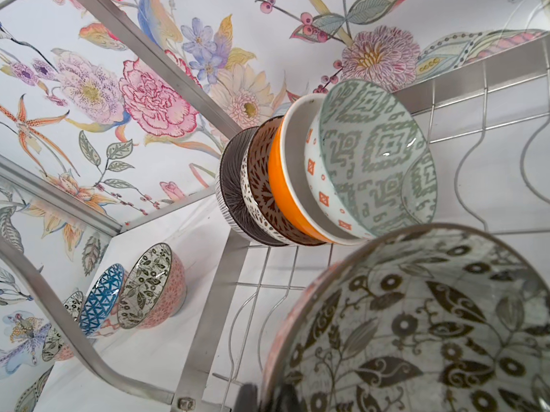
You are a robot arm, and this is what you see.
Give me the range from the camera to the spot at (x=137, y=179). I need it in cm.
66.7
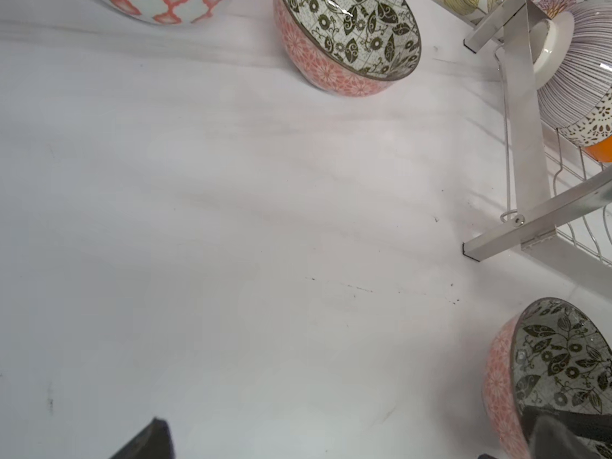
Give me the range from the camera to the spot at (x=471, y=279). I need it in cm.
28.8
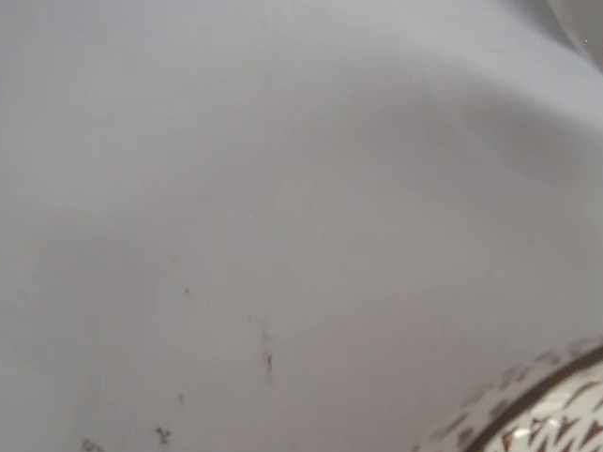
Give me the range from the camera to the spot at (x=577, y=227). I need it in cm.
14.8
